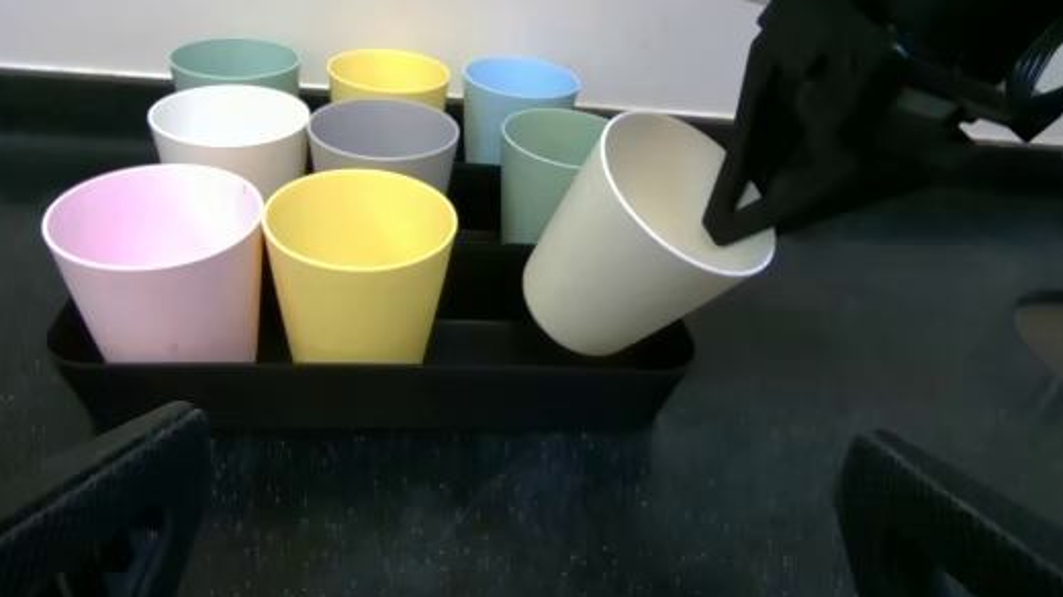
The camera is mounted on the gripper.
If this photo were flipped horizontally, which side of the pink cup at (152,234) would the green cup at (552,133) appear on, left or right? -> Left.
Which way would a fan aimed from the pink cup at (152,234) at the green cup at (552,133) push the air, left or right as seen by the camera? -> Right.
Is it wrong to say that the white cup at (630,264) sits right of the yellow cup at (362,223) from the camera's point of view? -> No.
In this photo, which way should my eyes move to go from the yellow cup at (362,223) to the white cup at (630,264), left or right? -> Right.
